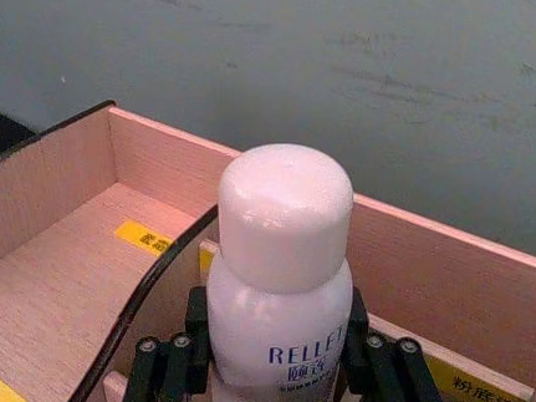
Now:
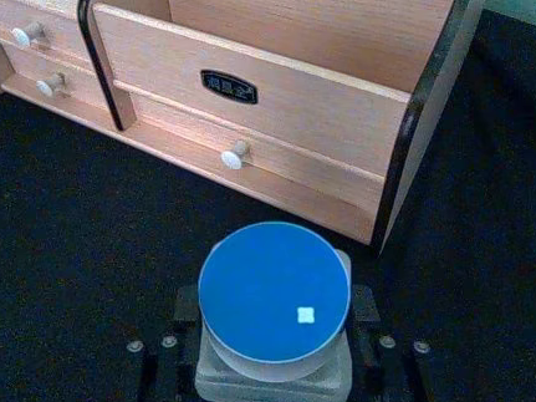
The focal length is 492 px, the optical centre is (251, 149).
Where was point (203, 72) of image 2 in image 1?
out of view
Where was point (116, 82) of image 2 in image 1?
out of view
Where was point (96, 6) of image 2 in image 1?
out of view
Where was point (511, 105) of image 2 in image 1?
out of view
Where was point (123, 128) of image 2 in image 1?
out of view
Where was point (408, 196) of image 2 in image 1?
out of view
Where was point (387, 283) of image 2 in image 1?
out of view
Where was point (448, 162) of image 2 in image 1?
out of view
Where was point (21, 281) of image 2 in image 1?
out of view
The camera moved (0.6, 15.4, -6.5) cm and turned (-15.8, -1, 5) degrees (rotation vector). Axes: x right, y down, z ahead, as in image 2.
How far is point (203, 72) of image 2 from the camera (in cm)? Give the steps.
Same point in image 1: out of view, so can't triangulate
Depth ≈ 22.9 cm
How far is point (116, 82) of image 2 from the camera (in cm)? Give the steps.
Same point in image 1: out of view, so can't triangulate
Depth ≈ 27.2 cm
